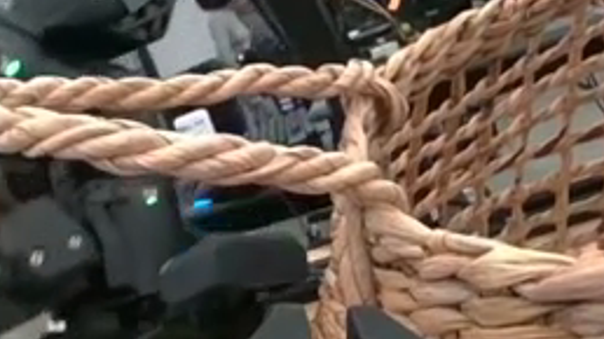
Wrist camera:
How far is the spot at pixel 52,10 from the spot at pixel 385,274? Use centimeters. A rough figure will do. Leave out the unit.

24

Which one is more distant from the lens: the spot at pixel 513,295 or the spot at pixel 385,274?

spot at pixel 385,274

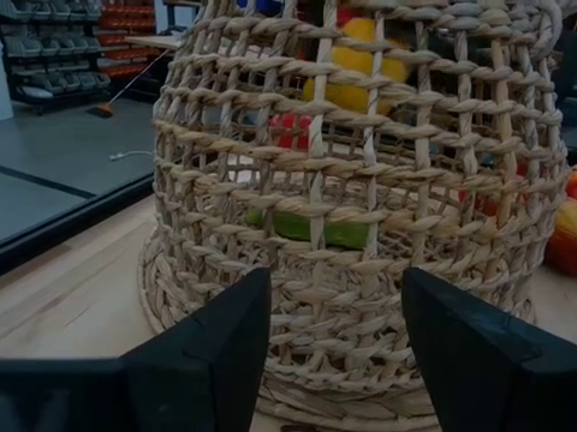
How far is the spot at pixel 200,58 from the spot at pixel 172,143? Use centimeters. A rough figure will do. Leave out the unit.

5

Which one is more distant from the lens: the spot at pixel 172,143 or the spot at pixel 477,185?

spot at pixel 172,143

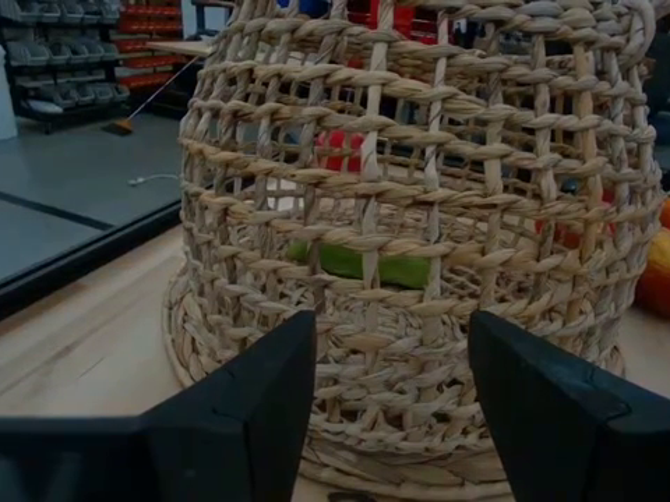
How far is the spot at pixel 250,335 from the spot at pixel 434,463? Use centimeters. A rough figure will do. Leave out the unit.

12

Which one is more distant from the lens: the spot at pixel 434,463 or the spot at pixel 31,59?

spot at pixel 31,59

